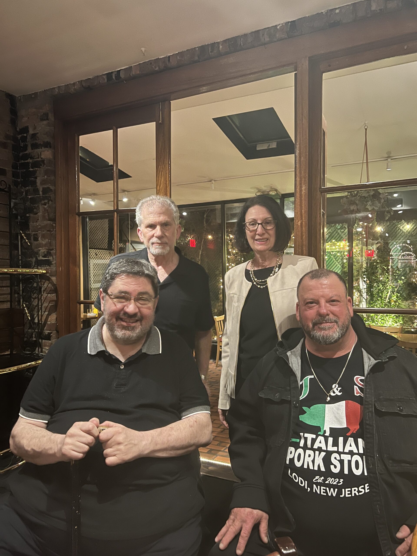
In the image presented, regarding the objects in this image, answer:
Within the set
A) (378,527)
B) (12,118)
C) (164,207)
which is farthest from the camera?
(12,118)

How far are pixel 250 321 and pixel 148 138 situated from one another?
143 cm

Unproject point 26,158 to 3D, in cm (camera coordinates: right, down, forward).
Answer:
(-136, -89, 295)

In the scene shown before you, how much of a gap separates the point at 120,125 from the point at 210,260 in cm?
115

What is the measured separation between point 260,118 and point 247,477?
1.82 meters

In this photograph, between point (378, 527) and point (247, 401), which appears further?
point (247, 401)

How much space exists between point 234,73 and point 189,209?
80cm

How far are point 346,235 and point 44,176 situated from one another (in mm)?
2152

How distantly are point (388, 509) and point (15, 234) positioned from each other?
2.81m

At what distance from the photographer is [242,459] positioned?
163 cm

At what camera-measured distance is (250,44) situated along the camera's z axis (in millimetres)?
2172

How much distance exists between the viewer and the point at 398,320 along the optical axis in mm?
1941

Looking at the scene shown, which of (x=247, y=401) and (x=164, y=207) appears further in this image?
(x=164, y=207)

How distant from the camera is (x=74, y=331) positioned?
293 cm

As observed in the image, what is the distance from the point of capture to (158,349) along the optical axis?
1.63m

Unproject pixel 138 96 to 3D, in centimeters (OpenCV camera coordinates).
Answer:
(-45, -116, 253)

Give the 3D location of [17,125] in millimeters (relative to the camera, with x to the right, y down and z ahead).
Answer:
(-1429, -1138, 2961)

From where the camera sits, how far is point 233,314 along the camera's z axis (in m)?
1.94

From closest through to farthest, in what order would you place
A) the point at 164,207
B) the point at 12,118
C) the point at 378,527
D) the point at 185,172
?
the point at 378,527 < the point at 164,207 < the point at 185,172 < the point at 12,118

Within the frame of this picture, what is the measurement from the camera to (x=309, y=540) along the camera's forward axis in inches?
57.7

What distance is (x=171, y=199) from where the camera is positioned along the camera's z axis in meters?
2.18

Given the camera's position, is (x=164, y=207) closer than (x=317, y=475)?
No

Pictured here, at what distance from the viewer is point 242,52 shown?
220 centimetres
